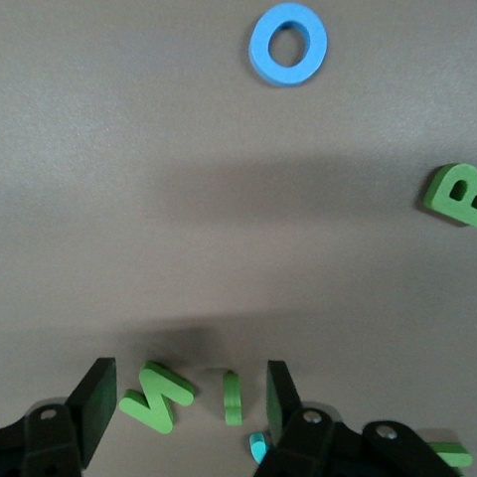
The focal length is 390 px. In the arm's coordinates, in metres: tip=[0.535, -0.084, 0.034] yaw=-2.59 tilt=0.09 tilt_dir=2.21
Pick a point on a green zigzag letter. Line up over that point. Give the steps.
Green zigzag letter: at (157, 396)
Going straight down, the gripper lands at: (194, 348)
Offset right in the image ≈ -0.020 m
Offset up in the image ≈ -0.023 m
Image right, in the arm's axes = (cos(yaw), sin(yaw)) = (cos(-2.59), sin(-2.59)) = (-0.852, -0.524)
Image up, in the arm's axes = (-sin(yaw), cos(yaw)) = (0.524, -0.852)
Move = offset right × image right + offset up × image up = -0.020 × (-0.852, -0.524) + (-0.023) × (0.524, -0.852) = (0.005, 0.030) m
New position = tip + move = (0.535, -0.084) + (0.005, 0.030) = (0.540, -0.054) m
Length of the move = √(0.005² + 0.030²) = 0.030 m
Already lined up (within 0.02 m)? 0.030 ≥ 0.02, so no
